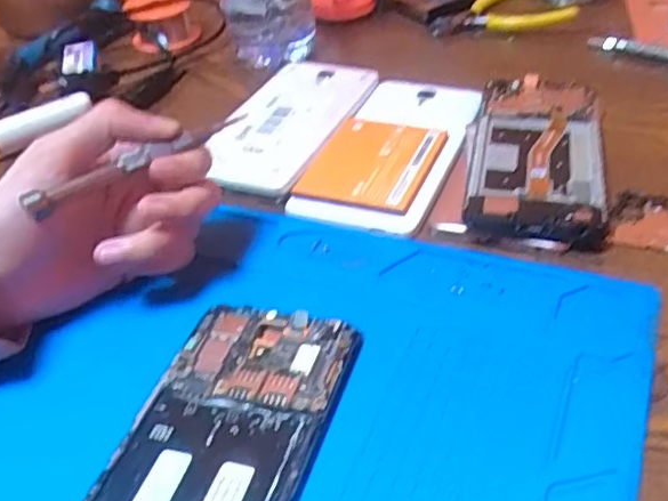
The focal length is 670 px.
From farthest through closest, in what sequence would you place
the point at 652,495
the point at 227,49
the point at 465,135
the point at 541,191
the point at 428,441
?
the point at 227,49 → the point at 465,135 → the point at 541,191 → the point at 428,441 → the point at 652,495

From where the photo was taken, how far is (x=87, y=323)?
1.065 ft

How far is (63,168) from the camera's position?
0.298 metres

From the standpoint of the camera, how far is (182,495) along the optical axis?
0.805ft

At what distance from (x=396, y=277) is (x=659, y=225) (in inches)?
5.40

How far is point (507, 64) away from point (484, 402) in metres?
0.307

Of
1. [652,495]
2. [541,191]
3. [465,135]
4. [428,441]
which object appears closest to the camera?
[652,495]

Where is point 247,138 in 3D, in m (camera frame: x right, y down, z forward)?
(-0.050, -0.066, 0.409)

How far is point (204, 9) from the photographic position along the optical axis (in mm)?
558

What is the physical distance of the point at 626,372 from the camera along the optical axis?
0.860ft

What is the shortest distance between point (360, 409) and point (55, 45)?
404mm

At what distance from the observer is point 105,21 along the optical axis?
1.836 feet

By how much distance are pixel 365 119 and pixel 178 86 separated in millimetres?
160

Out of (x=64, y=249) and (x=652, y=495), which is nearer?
(x=652, y=495)

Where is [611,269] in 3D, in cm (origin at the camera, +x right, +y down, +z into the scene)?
(13.3, 0.9, 30.7)

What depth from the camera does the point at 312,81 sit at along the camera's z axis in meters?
0.464

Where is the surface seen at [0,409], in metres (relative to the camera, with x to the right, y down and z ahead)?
(-0.137, 0.066, 0.297)

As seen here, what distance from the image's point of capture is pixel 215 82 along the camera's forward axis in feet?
1.707

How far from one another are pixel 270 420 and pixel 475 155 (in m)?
0.190

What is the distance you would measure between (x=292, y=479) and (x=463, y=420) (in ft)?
0.223

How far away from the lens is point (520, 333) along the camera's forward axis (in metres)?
0.284

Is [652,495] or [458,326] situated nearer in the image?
[652,495]

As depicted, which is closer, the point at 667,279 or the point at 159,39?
the point at 667,279
